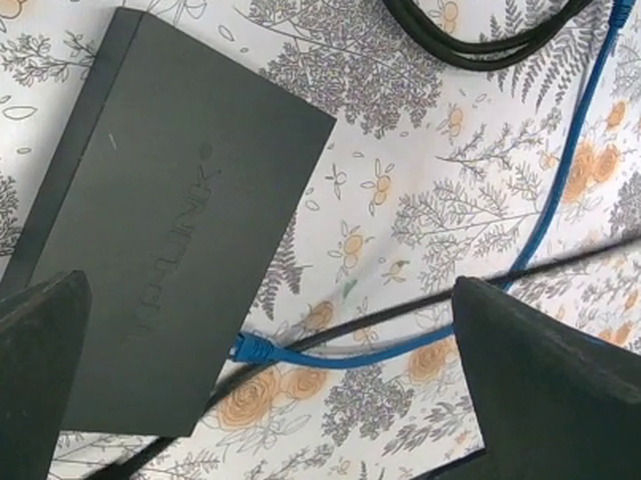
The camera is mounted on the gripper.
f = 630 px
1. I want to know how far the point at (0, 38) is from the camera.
198 millimetres
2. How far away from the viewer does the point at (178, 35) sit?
212 millimetres
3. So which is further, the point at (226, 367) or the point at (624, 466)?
The point at (226, 367)
